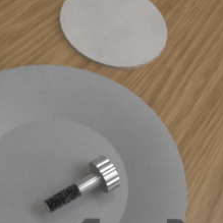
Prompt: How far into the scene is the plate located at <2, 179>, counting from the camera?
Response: Around 219mm

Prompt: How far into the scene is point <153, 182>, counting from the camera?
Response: Around 225mm

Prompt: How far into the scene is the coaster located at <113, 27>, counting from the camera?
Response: Around 304mm

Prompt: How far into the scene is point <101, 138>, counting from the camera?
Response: Around 244mm

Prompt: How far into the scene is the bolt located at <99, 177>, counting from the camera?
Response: Around 211mm

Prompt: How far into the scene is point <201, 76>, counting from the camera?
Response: Around 296mm

